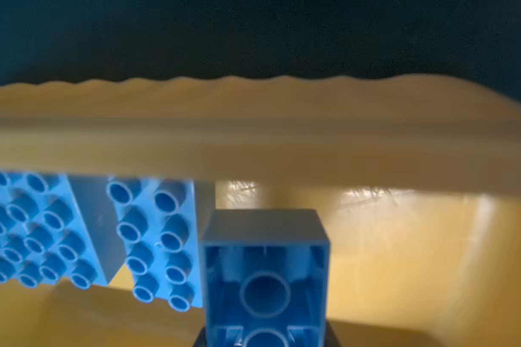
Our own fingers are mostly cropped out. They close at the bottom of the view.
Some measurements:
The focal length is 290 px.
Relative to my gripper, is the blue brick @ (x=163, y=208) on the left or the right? left
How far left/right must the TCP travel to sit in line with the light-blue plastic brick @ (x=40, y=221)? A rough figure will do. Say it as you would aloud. eighty-two millimetres to the left
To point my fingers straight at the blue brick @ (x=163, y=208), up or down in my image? up
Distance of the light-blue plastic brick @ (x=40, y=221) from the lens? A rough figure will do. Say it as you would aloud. one hundred ten millimetres
